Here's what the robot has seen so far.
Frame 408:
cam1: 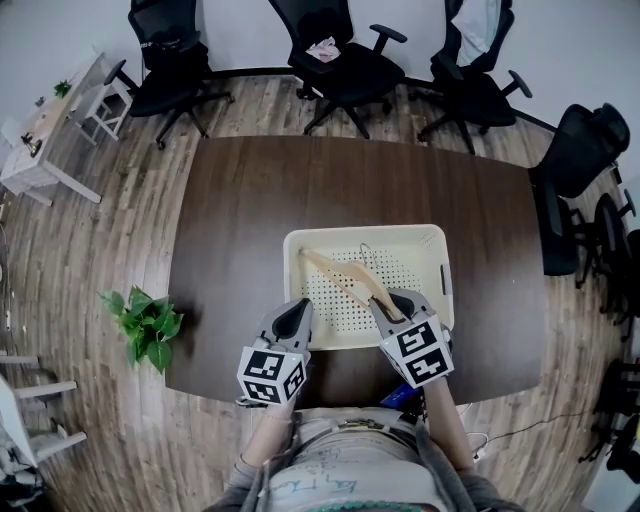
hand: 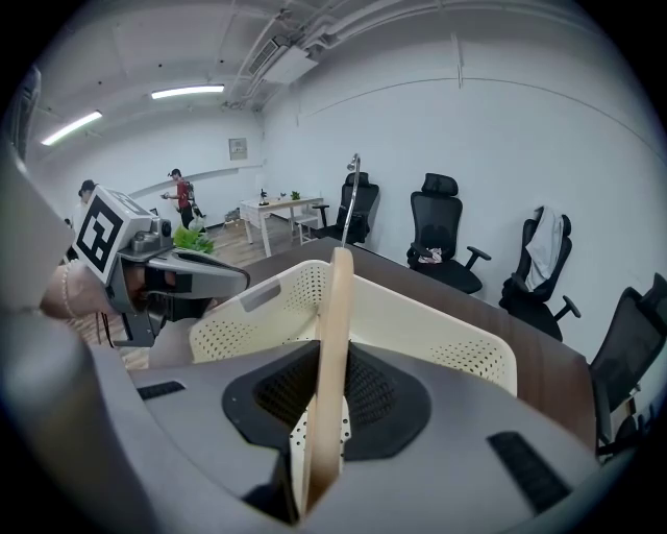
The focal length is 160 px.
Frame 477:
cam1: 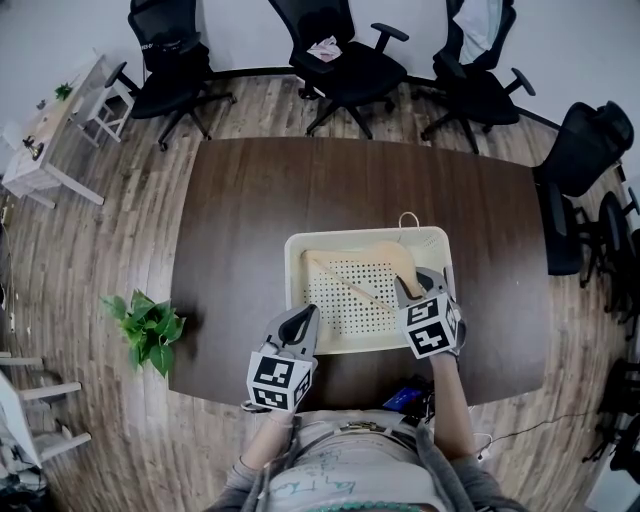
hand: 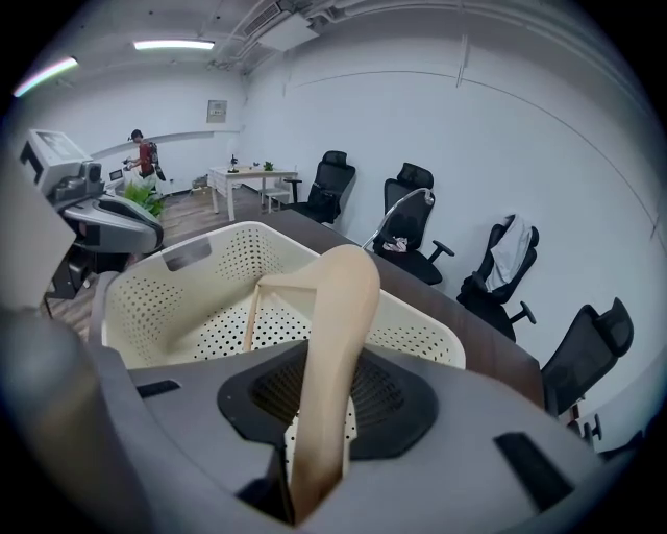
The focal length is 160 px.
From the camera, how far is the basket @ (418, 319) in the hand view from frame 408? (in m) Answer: About 0.209 meters
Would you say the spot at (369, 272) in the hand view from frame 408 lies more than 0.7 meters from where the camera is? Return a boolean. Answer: False
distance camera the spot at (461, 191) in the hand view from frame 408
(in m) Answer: About 1.108 meters
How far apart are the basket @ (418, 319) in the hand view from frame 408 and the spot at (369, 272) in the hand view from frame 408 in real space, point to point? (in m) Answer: About 0.331 meters
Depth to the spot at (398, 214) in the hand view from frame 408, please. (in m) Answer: About 1.671 meters
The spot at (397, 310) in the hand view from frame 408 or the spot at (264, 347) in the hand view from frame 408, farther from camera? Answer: The spot at (264, 347) in the hand view from frame 408
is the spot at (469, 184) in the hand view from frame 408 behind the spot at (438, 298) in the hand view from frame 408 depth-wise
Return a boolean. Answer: True
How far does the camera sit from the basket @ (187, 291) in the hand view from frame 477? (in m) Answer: About 0.196 meters
